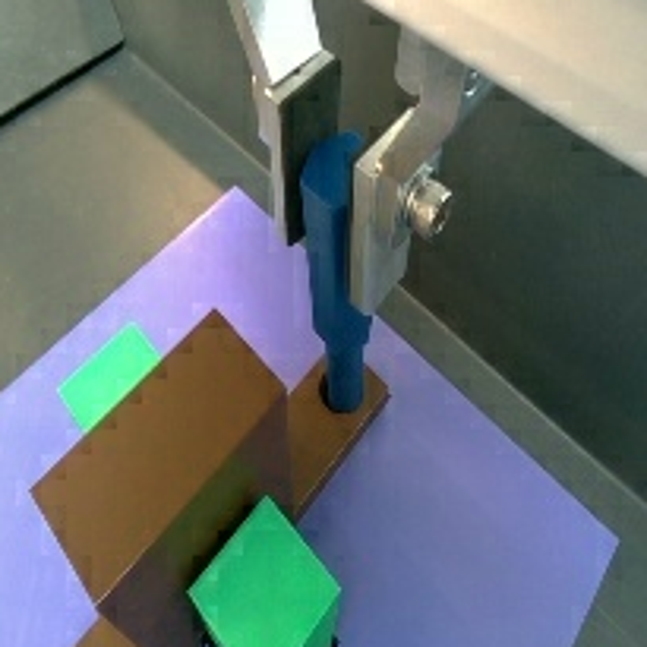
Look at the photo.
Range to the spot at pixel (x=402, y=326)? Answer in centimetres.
30.8 cm.
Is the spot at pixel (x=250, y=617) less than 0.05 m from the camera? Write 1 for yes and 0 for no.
0
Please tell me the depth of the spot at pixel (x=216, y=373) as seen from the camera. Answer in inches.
5.2 in.
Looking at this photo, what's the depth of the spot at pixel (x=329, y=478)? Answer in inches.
8.0 in.
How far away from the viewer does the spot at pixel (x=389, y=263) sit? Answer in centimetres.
13.7 cm.
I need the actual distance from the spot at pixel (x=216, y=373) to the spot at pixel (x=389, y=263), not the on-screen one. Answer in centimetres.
5.3 cm.
